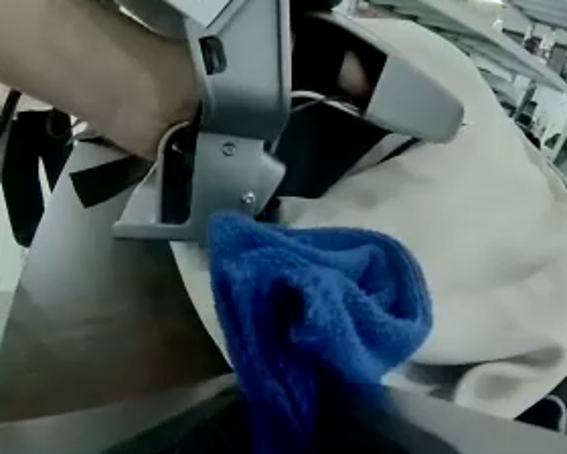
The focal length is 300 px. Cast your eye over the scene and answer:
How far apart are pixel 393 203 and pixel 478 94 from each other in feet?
0.552

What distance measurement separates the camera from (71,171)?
0.247m

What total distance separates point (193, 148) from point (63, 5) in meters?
0.079

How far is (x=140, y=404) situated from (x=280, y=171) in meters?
0.105

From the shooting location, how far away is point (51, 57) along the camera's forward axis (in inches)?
3.69

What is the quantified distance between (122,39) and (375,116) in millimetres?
107

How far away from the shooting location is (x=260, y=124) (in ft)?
0.352

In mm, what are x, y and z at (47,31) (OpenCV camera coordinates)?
(-91, -75, 88)

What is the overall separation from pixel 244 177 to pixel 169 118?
0.039 meters

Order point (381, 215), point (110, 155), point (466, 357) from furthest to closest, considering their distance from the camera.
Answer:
point (110, 155) → point (381, 215) → point (466, 357)

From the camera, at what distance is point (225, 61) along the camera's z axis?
0.291 ft

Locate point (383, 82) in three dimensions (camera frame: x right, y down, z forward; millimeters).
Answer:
(41, -59, 114)

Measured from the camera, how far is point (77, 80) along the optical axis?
0.101 meters

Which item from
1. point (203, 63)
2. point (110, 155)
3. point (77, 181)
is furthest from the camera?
point (110, 155)

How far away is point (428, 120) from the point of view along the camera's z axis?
13.4 cm

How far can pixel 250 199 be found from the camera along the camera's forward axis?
0.132 meters

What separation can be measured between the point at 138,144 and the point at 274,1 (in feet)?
0.260

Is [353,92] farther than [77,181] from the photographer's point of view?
No

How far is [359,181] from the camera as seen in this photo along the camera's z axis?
0.184m

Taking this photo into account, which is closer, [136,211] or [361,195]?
[136,211]

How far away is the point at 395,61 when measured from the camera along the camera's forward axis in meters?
0.110

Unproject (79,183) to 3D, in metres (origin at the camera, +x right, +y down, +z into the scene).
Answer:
(-0.170, -0.036, 0.226)

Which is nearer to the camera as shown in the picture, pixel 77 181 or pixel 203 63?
pixel 203 63
